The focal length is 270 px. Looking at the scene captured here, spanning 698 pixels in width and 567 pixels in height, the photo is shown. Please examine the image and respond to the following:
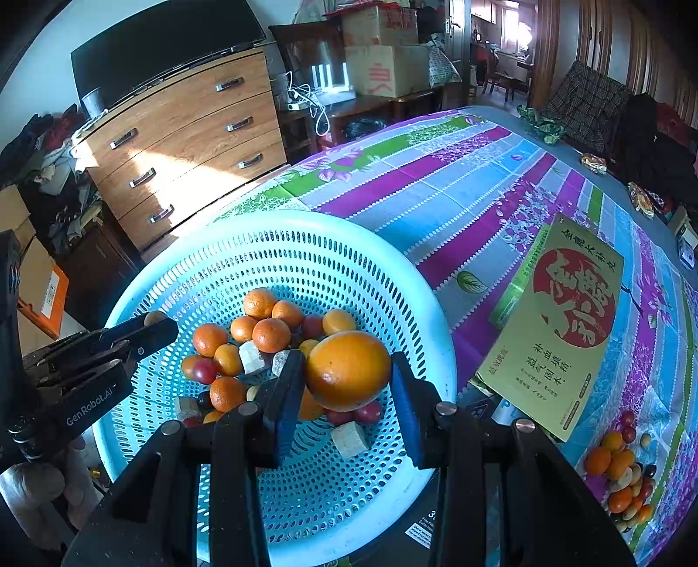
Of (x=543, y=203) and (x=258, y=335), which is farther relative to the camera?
(x=543, y=203)

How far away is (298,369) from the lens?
104 millimetres

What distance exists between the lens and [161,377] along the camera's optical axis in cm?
25.5

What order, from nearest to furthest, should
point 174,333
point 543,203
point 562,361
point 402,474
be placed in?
point 402,474 → point 174,333 → point 562,361 → point 543,203

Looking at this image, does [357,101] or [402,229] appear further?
[357,101]

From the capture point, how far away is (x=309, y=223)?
0.929 feet

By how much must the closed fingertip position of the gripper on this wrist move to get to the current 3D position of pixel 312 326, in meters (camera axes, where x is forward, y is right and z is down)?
(0.172, -0.042, 0.004)

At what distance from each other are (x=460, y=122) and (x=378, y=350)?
0.900m

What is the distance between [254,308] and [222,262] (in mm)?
71

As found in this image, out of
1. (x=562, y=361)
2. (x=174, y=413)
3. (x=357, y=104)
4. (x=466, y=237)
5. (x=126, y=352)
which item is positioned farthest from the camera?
(x=357, y=104)

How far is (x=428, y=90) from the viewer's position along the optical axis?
4.251 feet

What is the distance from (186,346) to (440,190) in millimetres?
502

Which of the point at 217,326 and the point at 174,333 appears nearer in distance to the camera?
the point at 174,333

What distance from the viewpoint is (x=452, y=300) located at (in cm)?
33.9

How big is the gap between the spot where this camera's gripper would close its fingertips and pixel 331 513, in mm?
140

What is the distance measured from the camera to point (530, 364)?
188 millimetres

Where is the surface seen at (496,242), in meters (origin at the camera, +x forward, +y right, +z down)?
(0.399, 0.250, -0.081)

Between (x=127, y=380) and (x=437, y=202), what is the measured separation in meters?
0.497

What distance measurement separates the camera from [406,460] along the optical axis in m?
0.147

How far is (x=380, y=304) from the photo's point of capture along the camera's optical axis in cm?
27.0

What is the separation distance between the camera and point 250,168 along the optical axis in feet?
3.276

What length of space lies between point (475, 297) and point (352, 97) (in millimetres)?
1338

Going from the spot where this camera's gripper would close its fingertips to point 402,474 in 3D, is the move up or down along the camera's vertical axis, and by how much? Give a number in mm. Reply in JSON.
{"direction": "down", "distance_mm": 80}

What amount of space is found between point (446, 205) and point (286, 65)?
4.173 feet

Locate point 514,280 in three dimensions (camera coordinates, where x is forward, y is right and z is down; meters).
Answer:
(0.260, 0.187, -0.012)

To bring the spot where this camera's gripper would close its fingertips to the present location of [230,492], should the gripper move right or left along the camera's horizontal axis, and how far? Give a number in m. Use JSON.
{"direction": "left", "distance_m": 0.028}

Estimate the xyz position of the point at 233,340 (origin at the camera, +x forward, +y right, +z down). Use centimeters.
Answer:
(30.9, -14.3, 6.2)
